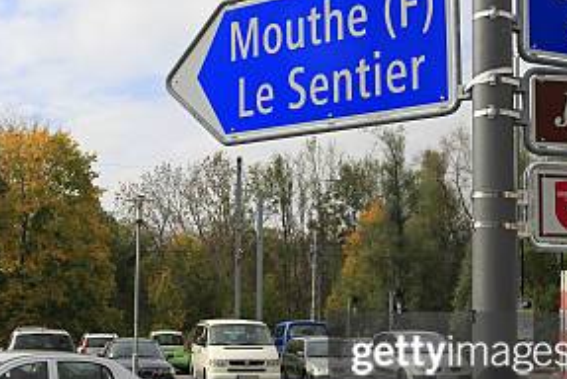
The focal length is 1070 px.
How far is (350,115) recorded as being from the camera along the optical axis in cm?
344

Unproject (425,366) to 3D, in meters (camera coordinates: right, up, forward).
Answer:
(3.37, -4.20, 25.37)

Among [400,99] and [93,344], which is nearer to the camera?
[400,99]

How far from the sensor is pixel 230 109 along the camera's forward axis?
3.73 meters

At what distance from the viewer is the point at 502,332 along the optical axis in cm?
321

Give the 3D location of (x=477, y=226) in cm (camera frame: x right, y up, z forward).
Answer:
(58, -11, 324)

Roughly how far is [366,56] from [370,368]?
26774mm

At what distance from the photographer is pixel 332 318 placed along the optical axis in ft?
220

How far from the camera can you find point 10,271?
52548mm

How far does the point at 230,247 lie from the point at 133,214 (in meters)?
6.94

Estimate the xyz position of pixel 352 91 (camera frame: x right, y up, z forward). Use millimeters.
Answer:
(220, 313, 3457)

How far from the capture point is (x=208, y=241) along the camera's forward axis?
71.9 metres

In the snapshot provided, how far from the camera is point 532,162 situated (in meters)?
3.33

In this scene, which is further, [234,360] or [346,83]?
[234,360]

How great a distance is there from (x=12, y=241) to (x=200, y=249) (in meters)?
17.7

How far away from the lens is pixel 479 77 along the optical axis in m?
3.25

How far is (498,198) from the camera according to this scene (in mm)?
3214

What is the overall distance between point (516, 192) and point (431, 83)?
419mm

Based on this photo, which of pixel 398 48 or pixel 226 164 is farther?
pixel 226 164

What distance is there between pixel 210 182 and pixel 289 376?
41.3 m

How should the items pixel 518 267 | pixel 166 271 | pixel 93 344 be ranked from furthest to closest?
pixel 166 271 > pixel 93 344 > pixel 518 267

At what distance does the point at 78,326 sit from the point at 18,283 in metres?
3.70

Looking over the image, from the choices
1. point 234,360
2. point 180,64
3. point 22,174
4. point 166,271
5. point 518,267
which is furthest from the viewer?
point 166,271
